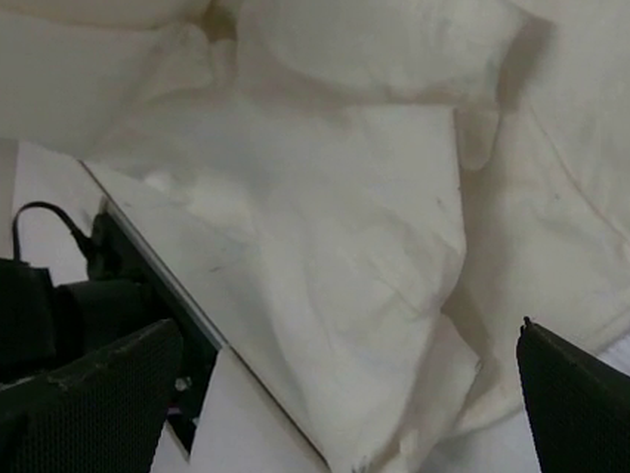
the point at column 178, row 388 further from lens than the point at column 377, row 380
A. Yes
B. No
A
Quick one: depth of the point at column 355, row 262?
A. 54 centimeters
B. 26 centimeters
B
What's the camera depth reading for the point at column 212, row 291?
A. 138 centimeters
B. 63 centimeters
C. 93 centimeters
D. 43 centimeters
D
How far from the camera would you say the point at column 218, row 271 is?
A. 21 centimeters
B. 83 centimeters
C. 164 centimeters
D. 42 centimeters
D
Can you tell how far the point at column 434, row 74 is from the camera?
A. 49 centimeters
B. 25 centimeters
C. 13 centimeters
B
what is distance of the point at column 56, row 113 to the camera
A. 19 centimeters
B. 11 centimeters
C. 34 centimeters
C
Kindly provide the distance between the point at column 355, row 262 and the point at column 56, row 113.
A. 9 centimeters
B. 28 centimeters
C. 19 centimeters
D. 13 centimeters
C
